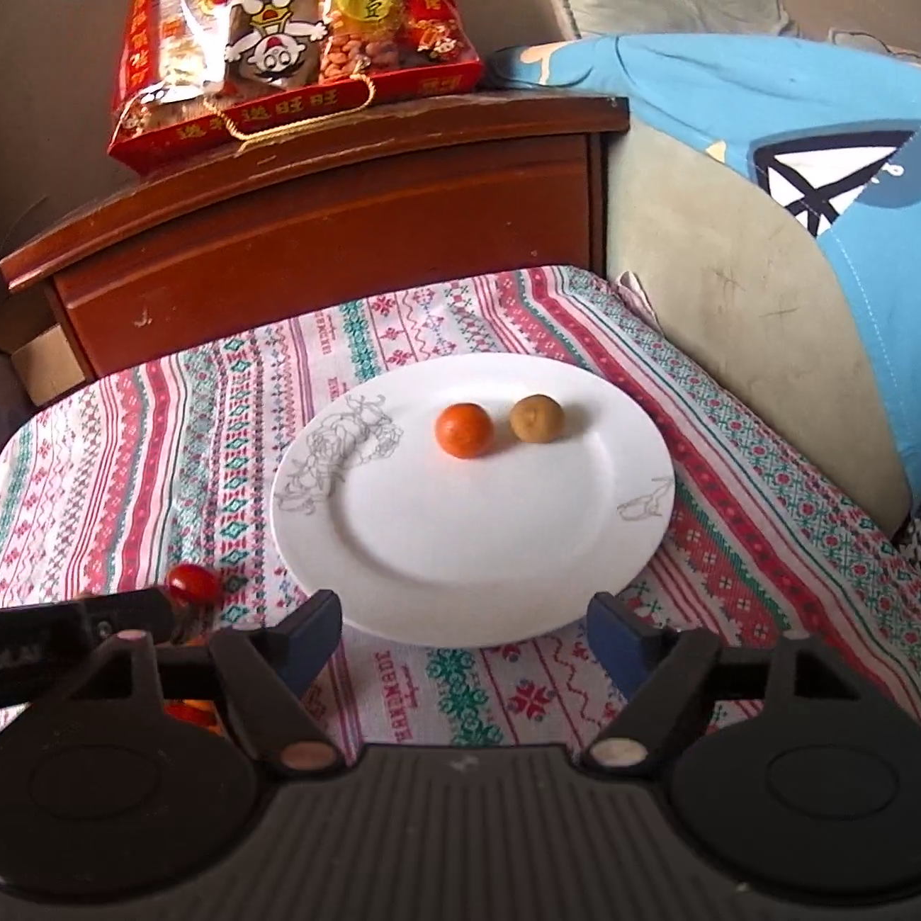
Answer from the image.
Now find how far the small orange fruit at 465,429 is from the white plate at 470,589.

9.0 centimetres

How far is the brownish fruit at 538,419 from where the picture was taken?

28.0 centimetres

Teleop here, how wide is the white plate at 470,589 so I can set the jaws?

19.8 centimetres

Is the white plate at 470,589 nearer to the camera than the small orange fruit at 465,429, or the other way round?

The white plate

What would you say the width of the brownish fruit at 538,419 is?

3.0 centimetres

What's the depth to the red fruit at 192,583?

22.7 centimetres

